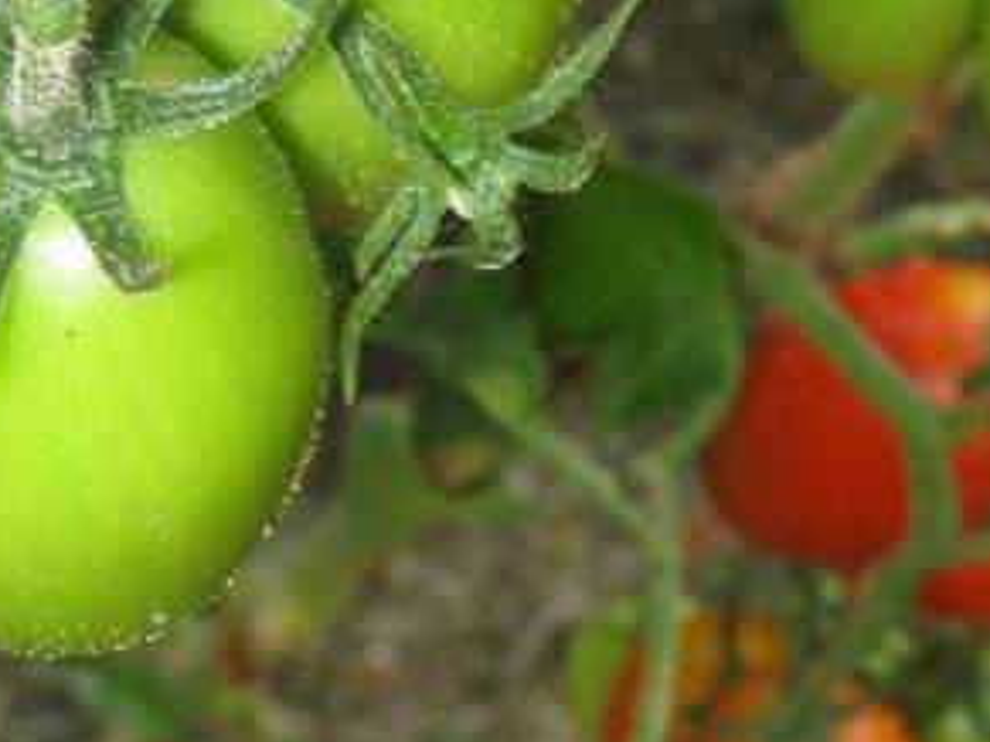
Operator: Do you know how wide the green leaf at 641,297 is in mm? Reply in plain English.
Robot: The green leaf at 641,297: about 35 mm.
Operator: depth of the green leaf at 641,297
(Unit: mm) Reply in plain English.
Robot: Somewhere near 539 mm.
